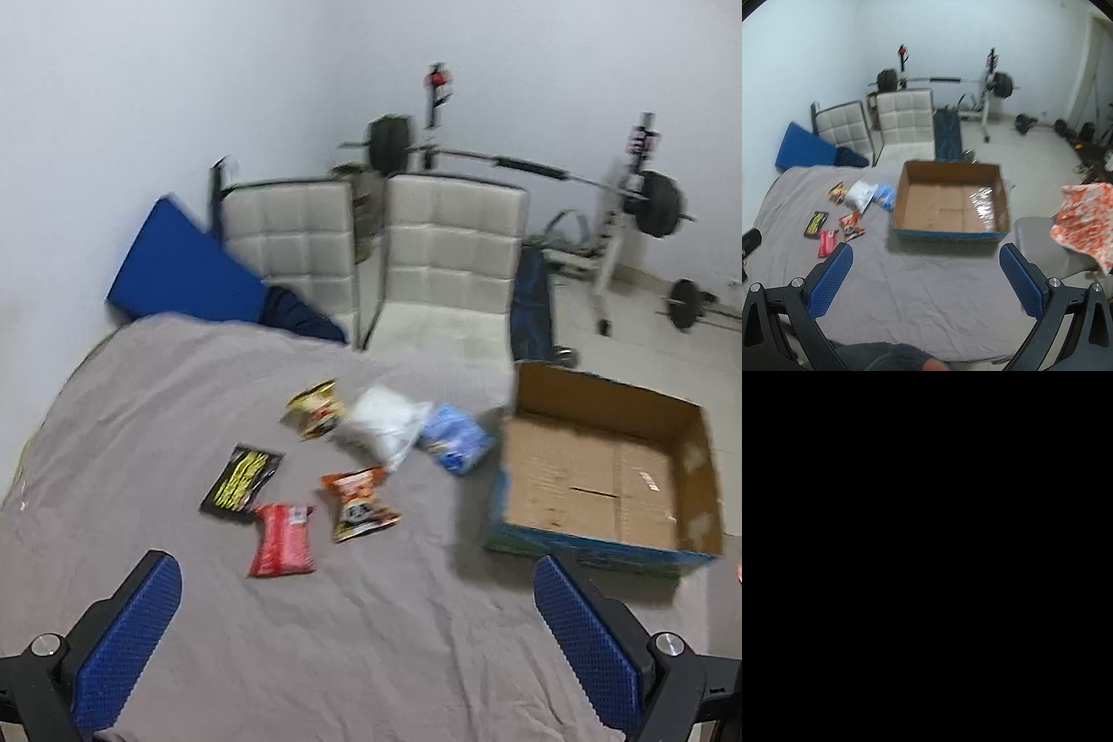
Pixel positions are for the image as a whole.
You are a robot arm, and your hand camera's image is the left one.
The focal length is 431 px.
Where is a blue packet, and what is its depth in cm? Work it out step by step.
Location: (454, 438)
Opposite edges: (428, 417), (479, 461)
Apparent size = √((479 − 428)² + (461 − 417)²) = 67 px
Real size ≈ 9.2 cm
Depth = focal length × real size ÷ apparent size = 431 × 9.2 ÷ 67 = 59.2 cm
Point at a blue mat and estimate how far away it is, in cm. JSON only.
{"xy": [178, 270], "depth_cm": 85.8}
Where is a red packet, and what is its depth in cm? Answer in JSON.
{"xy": [283, 540], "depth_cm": 49.8}
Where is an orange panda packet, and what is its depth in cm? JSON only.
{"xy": [359, 504], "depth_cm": 51.2}
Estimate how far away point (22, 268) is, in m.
0.509
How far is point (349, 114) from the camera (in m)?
1.675
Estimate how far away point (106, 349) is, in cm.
71.2
